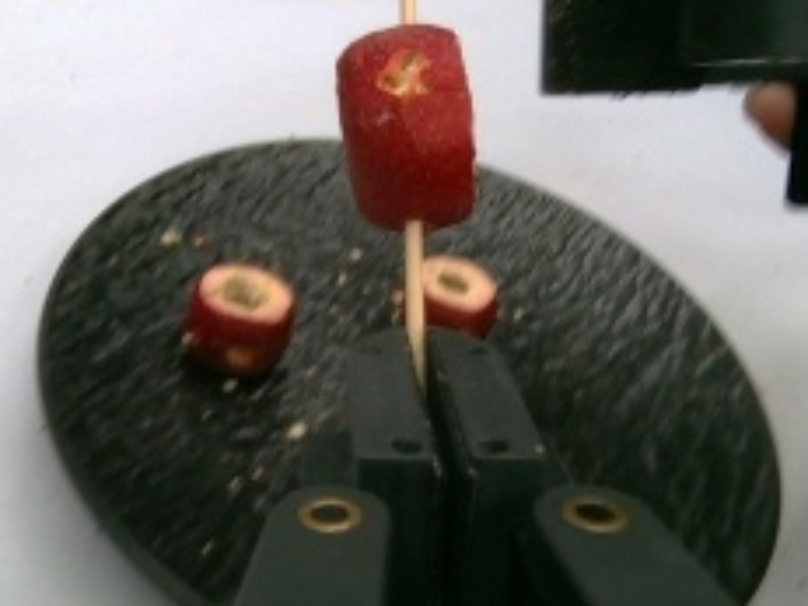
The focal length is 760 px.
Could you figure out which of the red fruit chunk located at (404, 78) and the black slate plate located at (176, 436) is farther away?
The black slate plate is farther.
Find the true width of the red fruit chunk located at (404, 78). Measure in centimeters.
About 1.5 centimeters across.
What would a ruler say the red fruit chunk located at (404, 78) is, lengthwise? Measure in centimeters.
2.2 centimeters end to end.
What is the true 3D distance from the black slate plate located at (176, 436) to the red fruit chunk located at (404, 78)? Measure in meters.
About 0.122 meters apart.
